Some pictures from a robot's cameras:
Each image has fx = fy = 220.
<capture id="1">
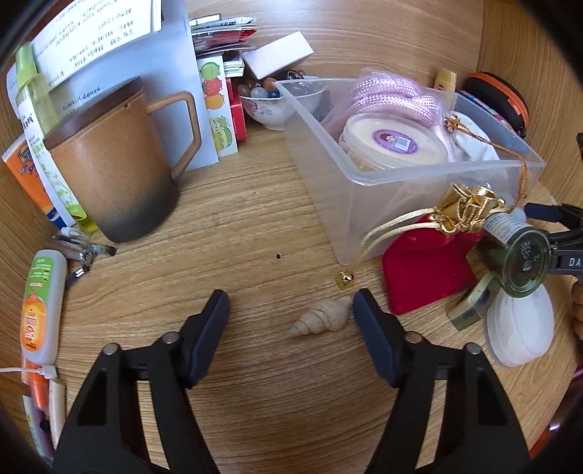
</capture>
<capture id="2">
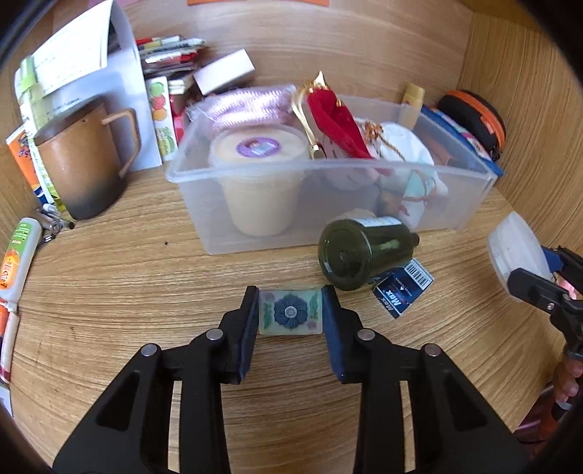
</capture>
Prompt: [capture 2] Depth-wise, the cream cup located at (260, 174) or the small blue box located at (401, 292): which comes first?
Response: That's the cream cup.

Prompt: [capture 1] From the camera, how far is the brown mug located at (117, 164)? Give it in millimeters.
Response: Estimated at 105 mm.

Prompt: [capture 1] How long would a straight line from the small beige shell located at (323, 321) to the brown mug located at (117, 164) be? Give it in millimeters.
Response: It comes to 158 mm.

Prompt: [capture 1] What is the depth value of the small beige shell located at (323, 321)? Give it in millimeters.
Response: I'd say 115 mm.

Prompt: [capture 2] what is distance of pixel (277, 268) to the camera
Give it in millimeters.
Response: Its depth is about 153 mm.

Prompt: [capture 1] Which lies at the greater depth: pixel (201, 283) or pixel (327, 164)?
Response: Pixel (201, 283) sits farther back.

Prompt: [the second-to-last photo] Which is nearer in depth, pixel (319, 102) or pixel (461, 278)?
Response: Pixel (461, 278), it seems.

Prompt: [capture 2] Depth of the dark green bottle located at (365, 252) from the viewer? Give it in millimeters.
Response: 109 mm, roughly.

